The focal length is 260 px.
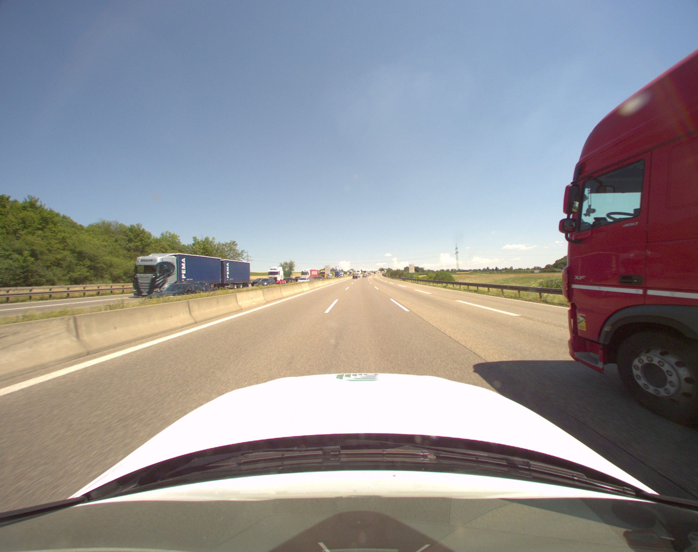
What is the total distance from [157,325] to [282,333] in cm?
351

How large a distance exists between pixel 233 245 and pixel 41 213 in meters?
39.5

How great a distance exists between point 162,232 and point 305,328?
256ft

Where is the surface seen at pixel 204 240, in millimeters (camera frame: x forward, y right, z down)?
(69148, -39630, -8780)

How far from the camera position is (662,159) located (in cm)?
284

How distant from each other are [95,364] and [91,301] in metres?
22.8

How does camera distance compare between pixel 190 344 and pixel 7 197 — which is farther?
pixel 7 197

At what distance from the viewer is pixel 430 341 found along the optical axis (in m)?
6.00

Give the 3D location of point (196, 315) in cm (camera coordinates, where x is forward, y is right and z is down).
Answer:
(914, -552, 141)

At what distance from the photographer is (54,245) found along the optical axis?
32717 millimetres

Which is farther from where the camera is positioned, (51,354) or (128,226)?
(128,226)

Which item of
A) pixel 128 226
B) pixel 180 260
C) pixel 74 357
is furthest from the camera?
pixel 128 226

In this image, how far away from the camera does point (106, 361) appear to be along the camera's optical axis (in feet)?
16.1

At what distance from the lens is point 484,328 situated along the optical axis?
7.47 m

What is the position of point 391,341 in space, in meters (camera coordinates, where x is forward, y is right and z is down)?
(6.09, 0.87, 1.54)

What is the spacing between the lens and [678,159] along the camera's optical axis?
2.96 metres

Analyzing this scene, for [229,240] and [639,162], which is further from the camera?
[229,240]

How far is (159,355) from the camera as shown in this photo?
17.1 ft

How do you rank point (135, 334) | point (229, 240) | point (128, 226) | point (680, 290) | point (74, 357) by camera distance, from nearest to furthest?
point (680, 290) → point (74, 357) → point (135, 334) → point (128, 226) → point (229, 240)

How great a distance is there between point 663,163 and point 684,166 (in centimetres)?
36

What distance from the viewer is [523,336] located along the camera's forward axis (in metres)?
6.37

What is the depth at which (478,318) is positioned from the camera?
903 cm

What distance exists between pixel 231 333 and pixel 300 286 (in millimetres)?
18670
